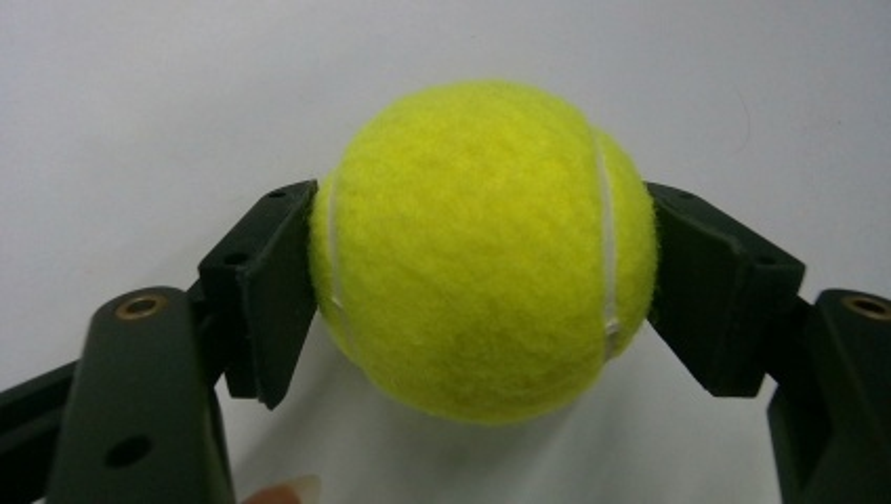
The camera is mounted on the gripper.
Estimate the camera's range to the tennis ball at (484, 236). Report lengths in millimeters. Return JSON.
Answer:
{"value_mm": 56}
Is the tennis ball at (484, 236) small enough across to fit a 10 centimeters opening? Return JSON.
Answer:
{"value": true}
